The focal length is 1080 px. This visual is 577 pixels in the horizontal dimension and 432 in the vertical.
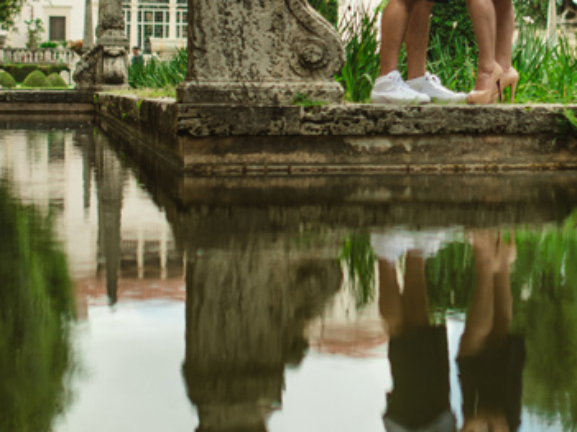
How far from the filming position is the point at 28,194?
526 cm

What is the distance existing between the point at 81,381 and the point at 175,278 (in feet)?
3.24

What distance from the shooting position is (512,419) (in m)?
1.75

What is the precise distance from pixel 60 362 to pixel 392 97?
12.6 ft

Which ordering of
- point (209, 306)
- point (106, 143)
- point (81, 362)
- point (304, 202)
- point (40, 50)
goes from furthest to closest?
point (40, 50)
point (106, 143)
point (304, 202)
point (209, 306)
point (81, 362)

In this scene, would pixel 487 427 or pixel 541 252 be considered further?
pixel 541 252

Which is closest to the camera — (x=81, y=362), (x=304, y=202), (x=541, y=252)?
(x=81, y=362)

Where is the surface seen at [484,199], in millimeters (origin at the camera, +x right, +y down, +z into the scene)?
(836, -65, 4597)

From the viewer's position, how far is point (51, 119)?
51.5 feet

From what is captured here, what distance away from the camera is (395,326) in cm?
240

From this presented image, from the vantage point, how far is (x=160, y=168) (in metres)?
6.47

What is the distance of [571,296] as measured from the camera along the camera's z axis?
103 inches

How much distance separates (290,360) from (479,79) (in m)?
4.12

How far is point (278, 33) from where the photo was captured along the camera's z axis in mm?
5716

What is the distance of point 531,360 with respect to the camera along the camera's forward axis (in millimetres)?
2069

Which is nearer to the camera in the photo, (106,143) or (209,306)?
(209,306)

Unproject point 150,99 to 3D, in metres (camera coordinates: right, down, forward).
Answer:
(-0.96, -0.83, 7.85)

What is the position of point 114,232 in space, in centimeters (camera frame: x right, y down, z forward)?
(-59, 5, 394)

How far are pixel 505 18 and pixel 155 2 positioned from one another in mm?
48131

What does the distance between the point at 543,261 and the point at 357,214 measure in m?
1.20

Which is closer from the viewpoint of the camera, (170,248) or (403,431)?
(403,431)

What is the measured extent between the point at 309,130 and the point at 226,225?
1.83 metres

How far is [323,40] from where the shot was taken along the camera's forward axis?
5687 mm
